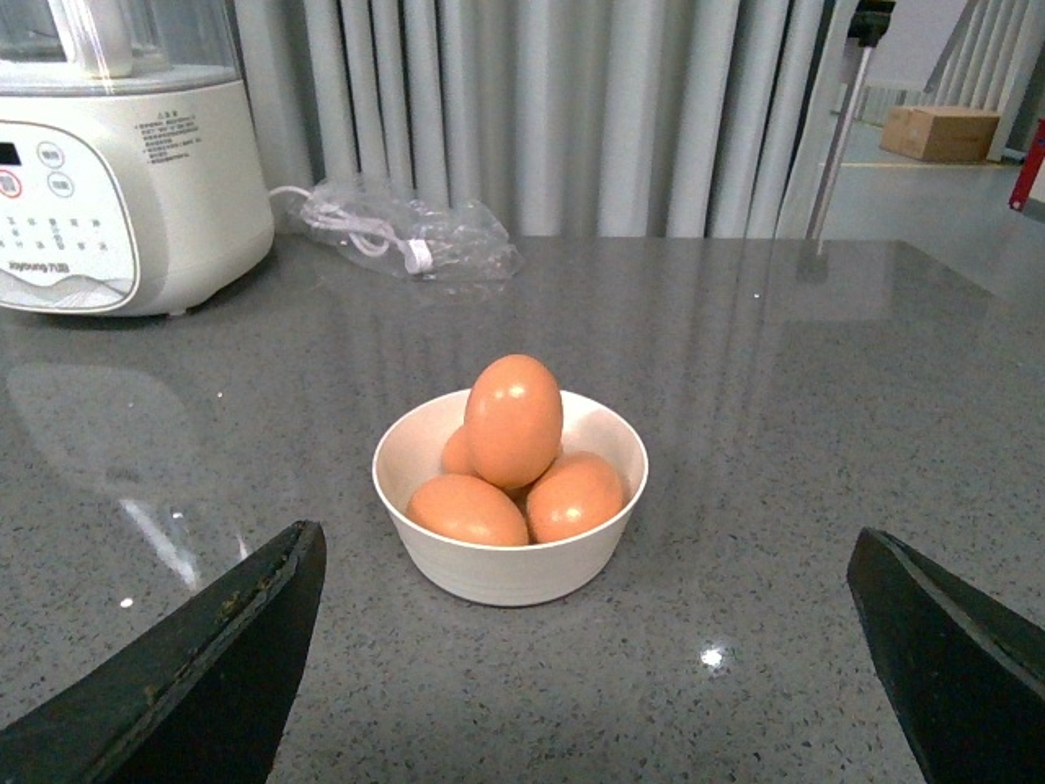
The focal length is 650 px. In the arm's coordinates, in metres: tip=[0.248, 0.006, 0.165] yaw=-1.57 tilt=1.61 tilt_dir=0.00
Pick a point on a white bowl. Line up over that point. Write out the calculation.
White bowl: at (508, 572)
Going straight down, the gripper lands: below the picture
Error right in the picture ~ -0.017 m
Error up in the picture ~ 0.111 m
Picture right, in the arm's axes = (cos(yaw), sin(yaw)) = (cos(-1.57), sin(-1.57)) = (0.001, -1.000)
Picture up, in the arm's axes = (-sin(yaw), cos(yaw)) = (1.000, 0.001)
Move = error right * picture right + error up * picture up = -0.017 * (0.001, -1.000) + 0.111 * (1.000, 0.001) = (0.111, 0.017) m
Goal = tip + move = (0.248, 0.006) + (0.111, 0.017) = (0.359, 0.023) m
Length of the move = sqrt(0.111**2 + 0.017**2) = 0.112 m
Lined up before the move (within 0.02 m)? 0.112 >= 0.02, so no
